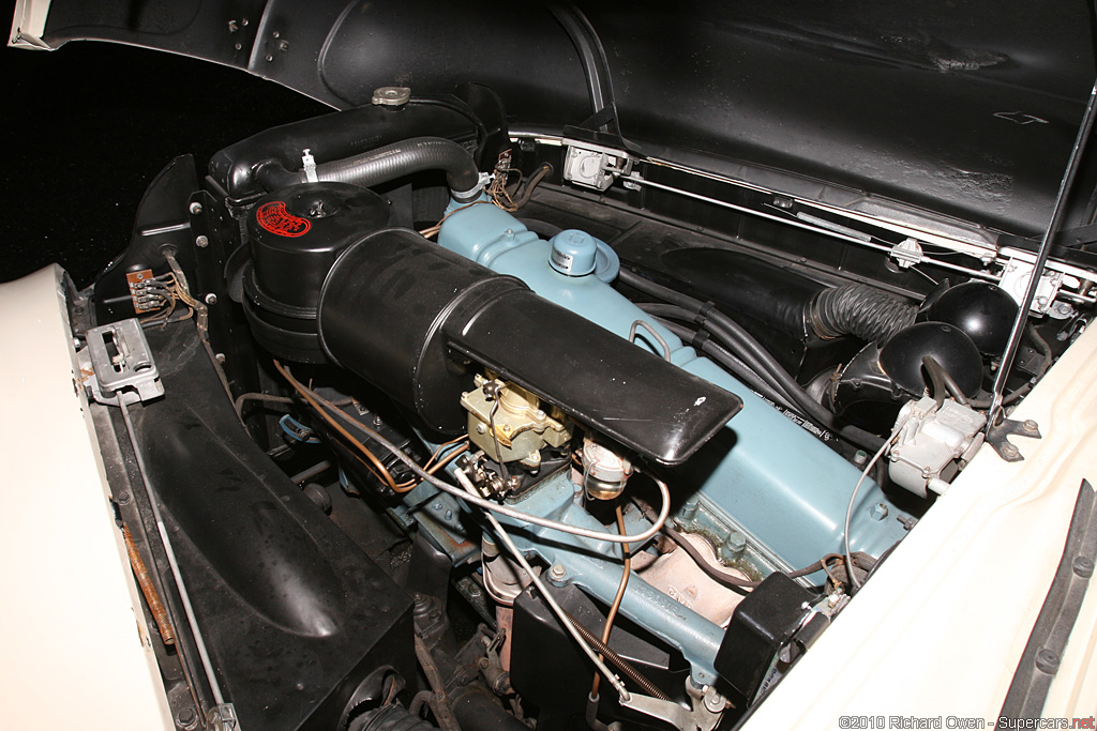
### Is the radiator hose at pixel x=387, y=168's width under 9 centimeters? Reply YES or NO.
YES

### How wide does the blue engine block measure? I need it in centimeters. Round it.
about 32 centimeters

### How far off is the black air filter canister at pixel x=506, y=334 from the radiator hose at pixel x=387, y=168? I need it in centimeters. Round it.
about 56 centimeters

